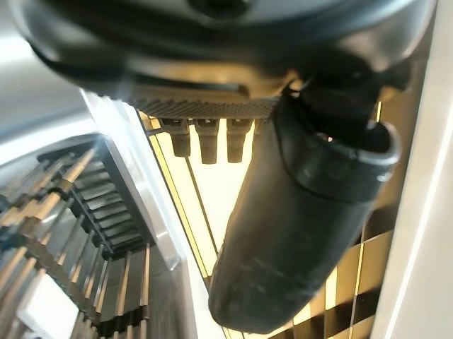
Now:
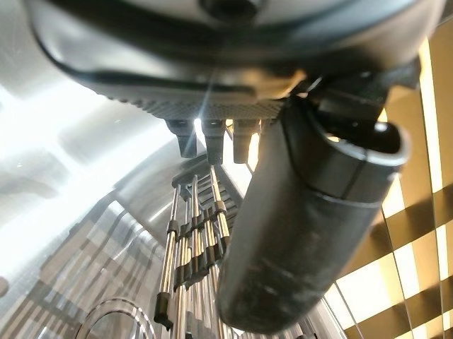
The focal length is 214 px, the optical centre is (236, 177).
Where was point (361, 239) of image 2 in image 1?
on the gripper
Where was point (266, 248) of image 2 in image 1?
on the gripper
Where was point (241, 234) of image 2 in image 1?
on the gripper
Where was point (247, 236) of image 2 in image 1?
on the gripper
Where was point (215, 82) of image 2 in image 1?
on the gripper
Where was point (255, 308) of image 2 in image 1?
on the gripper
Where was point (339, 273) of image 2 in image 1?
on the gripper
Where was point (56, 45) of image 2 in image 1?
on the gripper
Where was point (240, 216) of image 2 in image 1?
on the gripper
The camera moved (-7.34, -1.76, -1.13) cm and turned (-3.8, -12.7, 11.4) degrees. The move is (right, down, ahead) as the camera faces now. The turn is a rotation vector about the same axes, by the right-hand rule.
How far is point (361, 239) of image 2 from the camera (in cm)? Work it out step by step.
In image 1: it moves with the camera, so can't triangulate
Estimated depth ~ 6.2 cm
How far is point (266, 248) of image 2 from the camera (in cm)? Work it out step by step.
In image 1: it moves with the camera, so can't triangulate
Estimated depth ~ 6.4 cm
